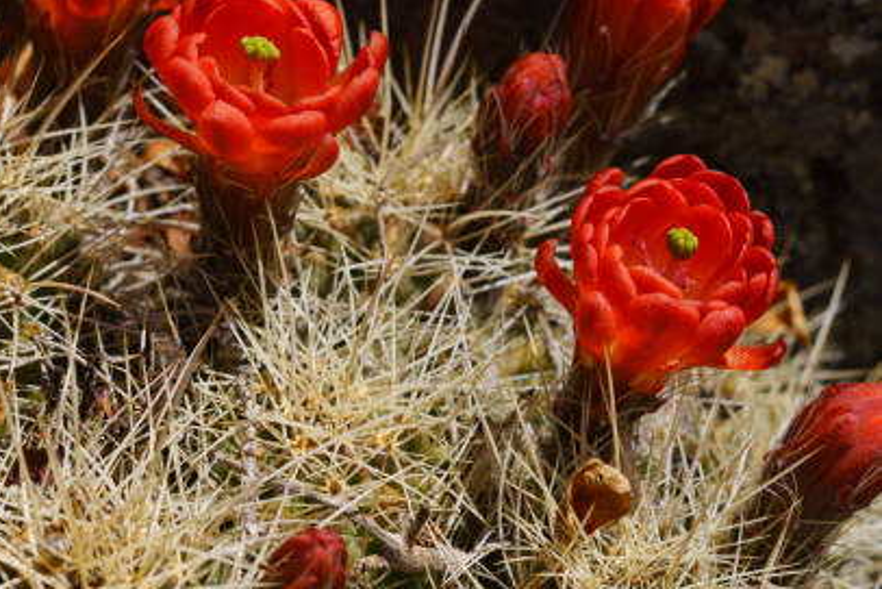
**Give me the range from the camera to pixel (11, 140). Use m. Roughly is fine. Answer in JSON.**
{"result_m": 0.42}

**Estimate depth: the red cactus flower located at (665, 274). Use m. Roughly is fine. Answer in JSON.**
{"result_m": 0.40}

**From where this photo was taken, how far away is the flower bud located at (522, 116), in m? Roughly is fine. Answer in JSON.**
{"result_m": 0.43}

**Give me the depth of pixel (329, 194). Use m. Roughly is fine. Answer in JSON.**
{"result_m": 0.44}

**Who's farther from the camera here, pixel (515, 205) or pixel (843, 96)? Answer in JSON.**
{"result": "pixel (843, 96)"}

**how far is pixel (843, 96) from the red cactus flower located at (665, 274) in real life
Use m. Roughly is fine. Answer in JSON.**
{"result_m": 0.14}

